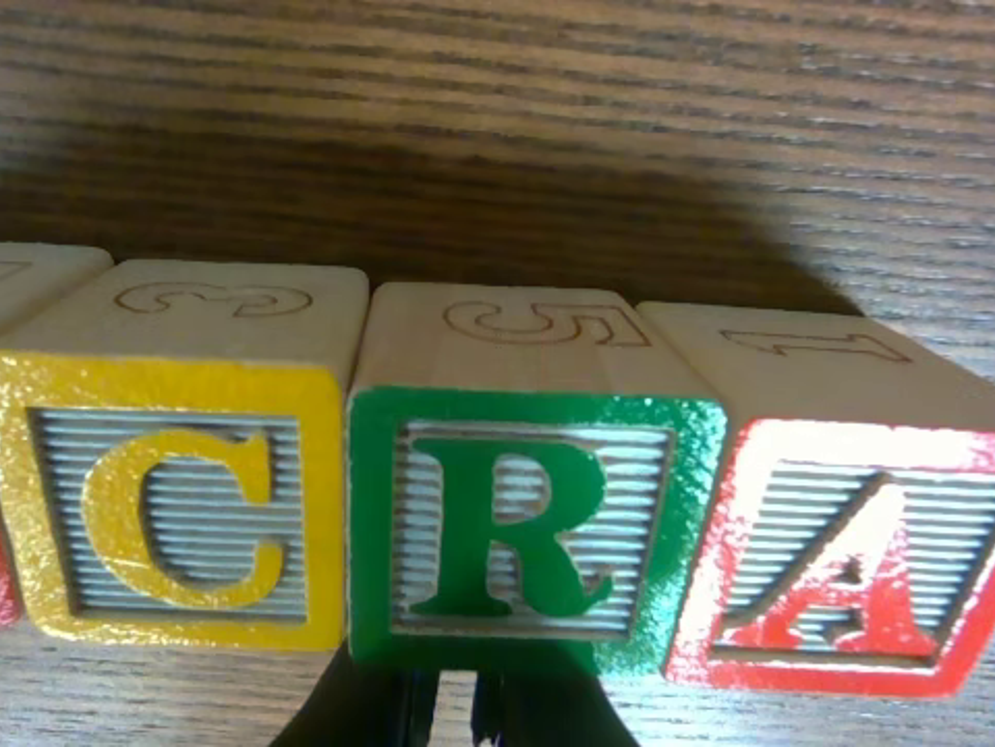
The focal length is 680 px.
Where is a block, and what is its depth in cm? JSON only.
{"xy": [902, 474], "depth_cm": 5.6}
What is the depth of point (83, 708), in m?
0.109
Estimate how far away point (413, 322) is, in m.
0.067
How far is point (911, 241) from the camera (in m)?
0.079
